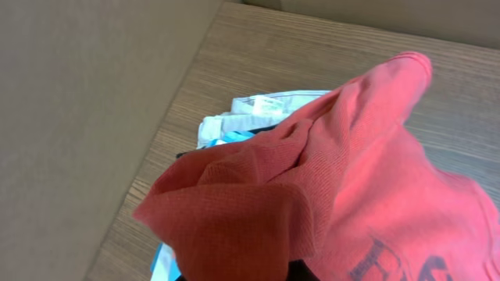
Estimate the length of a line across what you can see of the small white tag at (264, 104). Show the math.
Real span ≈ 3.8 cm
Endpoints: (254, 104), (283, 104)
Apparent span = 283 − 254 = 29 px
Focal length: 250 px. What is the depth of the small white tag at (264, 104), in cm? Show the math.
Distance from the camera = focal length × real span ÷ apparent span = 250 × 3.8 ÷ 29 = 32.8 cm
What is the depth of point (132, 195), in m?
0.424
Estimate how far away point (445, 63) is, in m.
0.373
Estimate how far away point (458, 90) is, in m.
0.359
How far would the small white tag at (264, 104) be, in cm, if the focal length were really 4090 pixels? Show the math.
Distance from the camera = focal length × real span ÷ apparent span = 4090 × 3.8 ÷ 29 = 535.9 cm
